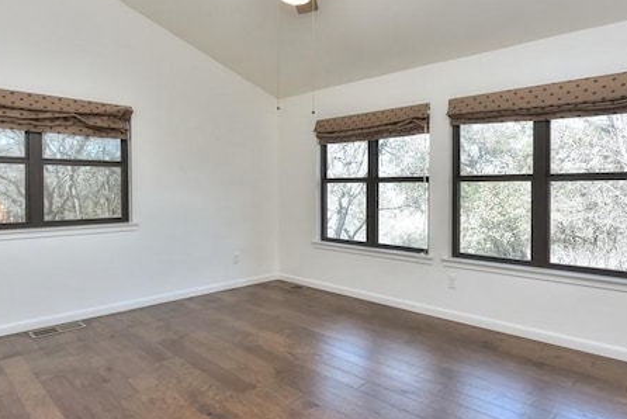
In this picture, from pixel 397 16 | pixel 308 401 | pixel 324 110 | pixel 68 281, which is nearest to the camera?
pixel 308 401

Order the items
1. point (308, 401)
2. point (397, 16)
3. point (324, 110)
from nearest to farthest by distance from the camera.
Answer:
point (308, 401) < point (397, 16) < point (324, 110)

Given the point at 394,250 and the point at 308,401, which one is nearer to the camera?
the point at 308,401

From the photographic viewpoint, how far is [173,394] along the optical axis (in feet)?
8.53

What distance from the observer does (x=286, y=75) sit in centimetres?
490

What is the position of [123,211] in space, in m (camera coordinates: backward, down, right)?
(-4.41, 0.02, -1.99)

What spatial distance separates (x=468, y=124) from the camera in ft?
11.9

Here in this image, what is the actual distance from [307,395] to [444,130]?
8.79ft

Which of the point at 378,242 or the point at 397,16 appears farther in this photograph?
the point at 378,242

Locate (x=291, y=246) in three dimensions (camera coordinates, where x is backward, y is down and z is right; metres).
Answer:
(-5.52, 0.51, -0.28)

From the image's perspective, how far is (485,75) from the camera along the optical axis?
139 inches

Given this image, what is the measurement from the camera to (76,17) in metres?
3.97

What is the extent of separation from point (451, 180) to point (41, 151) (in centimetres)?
385

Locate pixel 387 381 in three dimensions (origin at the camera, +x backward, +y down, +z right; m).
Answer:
(-2.66, 1.15, 0.50)

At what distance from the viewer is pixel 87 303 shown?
4.15 meters

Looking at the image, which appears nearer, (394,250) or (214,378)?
(214,378)

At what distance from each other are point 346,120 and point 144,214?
8.10ft

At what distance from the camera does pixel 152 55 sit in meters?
4.46

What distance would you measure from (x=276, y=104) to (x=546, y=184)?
12.0 feet

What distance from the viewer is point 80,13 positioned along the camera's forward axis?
13.1 feet

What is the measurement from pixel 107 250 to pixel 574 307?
14.3 ft

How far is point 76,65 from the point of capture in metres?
4.02

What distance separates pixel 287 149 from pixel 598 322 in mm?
4003
